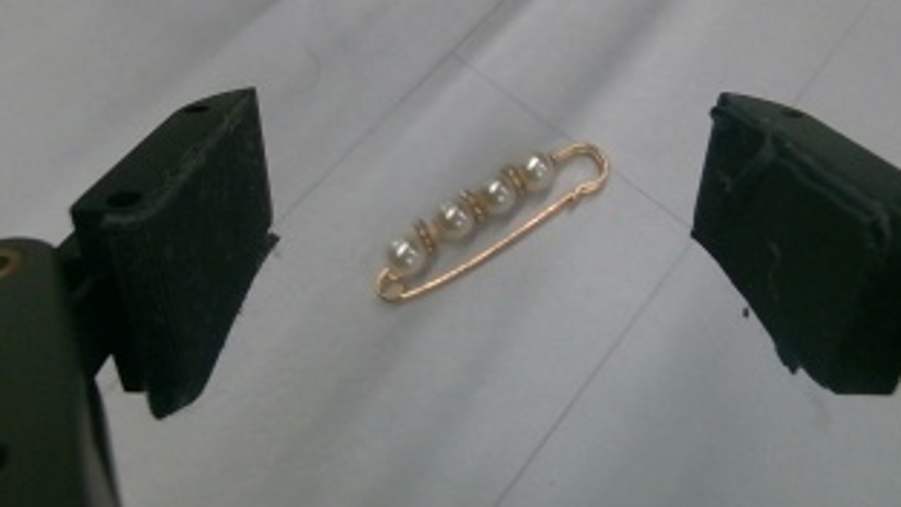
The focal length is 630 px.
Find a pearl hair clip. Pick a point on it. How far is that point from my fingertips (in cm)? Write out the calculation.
Where the fingertips would meet: at (471, 163), depth ~ 10.8 cm
Pearl hair clip: at (467, 211), depth ~ 17.4 cm
Ahead = object depth - fingertip depth = 17.4 - 10.8 = 6.6 cm
Right of the fingertips ~ 0.2 cm
Down from the fingertips ~ 1.1 cm
Distance = sqrt(ahead**2 + right**2 + down**2) = sqrt(6.6**2 + 0.2**2 + 1.1**2) = 6.7 cm
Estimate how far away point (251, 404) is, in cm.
16.1
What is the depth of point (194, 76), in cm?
20.0
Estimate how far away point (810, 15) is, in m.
0.204
